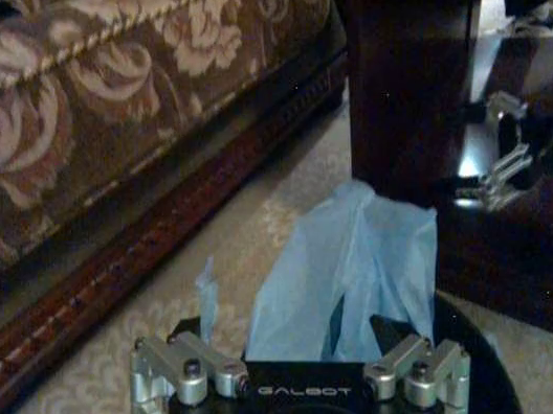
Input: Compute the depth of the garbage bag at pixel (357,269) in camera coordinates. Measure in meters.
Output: 0.322 meters.
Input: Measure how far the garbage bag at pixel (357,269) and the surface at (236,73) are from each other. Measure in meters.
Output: 0.531 meters.
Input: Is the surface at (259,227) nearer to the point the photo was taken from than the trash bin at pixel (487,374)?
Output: No.
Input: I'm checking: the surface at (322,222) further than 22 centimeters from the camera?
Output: Yes.
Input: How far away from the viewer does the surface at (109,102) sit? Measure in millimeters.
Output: 547 millimeters.
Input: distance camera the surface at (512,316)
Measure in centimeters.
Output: 59.1 centimeters.
